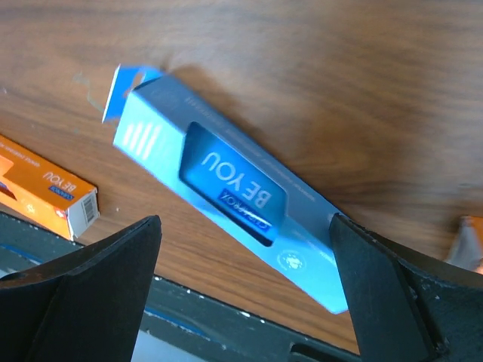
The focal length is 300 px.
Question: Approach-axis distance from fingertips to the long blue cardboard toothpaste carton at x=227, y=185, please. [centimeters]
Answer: 1.5 centimeters

